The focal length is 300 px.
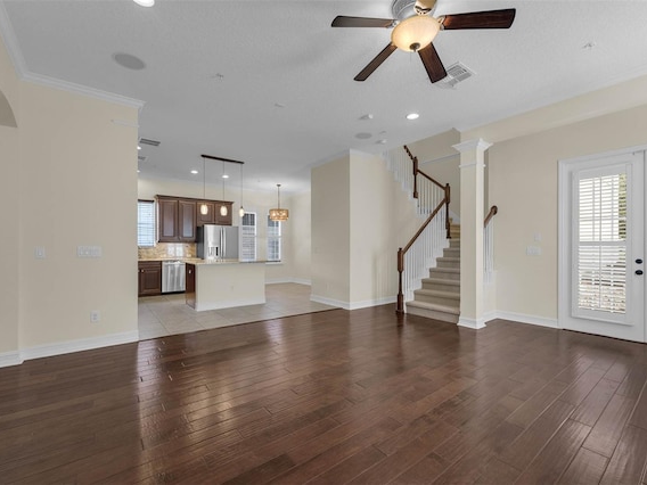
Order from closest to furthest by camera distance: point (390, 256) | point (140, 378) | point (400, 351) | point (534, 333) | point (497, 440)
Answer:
1. point (497, 440)
2. point (140, 378)
3. point (400, 351)
4. point (534, 333)
5. point (390, 256)

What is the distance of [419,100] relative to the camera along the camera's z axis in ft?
12.4

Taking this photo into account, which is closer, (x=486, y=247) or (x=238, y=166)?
(x=486, y=247)

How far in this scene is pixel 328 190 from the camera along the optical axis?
6.39 m

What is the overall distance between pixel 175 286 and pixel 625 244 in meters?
8.60

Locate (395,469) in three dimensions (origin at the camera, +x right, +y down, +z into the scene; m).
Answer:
(0.39, 1.23, 1.63)

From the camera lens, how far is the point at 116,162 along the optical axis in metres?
3.71

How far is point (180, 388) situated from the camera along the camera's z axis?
259 centimetres

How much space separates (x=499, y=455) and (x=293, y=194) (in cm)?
926

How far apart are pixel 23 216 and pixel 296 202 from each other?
24.4 ft

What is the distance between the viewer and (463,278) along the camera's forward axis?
4.59 m

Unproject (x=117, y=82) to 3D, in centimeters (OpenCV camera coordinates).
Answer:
(-228, -178, 336)

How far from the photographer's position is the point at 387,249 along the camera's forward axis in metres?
6.49

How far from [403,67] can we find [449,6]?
793 millimetres

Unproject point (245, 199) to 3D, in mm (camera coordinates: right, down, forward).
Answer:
(-2453, -1348, 9511)

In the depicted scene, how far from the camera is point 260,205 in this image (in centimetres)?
981

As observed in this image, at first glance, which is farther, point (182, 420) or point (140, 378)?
point (140, 378)

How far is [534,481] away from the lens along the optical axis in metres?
1.55

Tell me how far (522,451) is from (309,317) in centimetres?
371

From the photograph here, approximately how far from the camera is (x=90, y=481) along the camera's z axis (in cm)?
156

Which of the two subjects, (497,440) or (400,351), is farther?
(400,351)

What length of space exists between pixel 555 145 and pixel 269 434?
16.9 ft

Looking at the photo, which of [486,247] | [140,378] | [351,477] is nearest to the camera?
[351,477]
